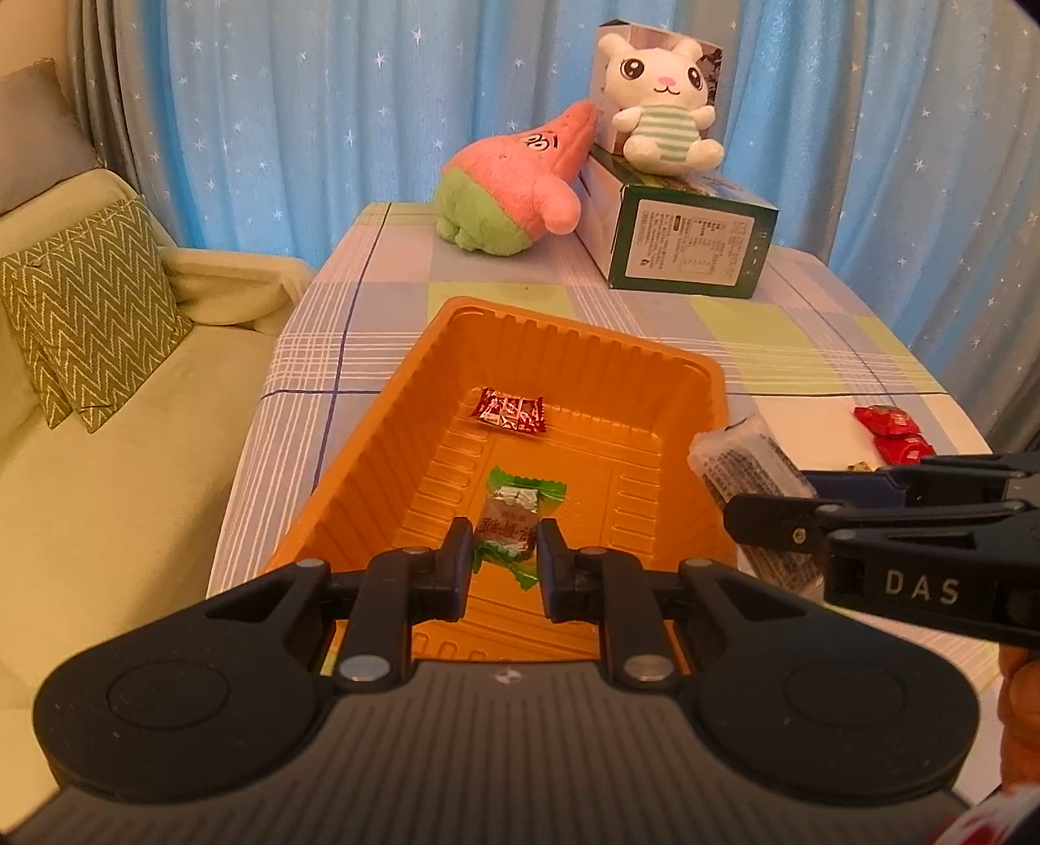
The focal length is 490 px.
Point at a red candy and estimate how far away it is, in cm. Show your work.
Location: (507, 412)
Endpoints: (477, 404), (543, 417)
Span in pixels = √((543 - 477)² + (417 - 404)²) = 67 px
Physical span ≈ 4.9 cm
Depth = focal length · physical span / span in pixels = 490 · 4.9 / 67 = 35.8 cm
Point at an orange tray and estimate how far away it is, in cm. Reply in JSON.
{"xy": [626, 403], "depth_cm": 36.6}
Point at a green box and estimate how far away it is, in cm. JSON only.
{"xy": [699, 233], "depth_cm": 49.3}
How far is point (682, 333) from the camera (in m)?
0.478
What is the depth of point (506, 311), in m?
0.358
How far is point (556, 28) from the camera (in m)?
0.619
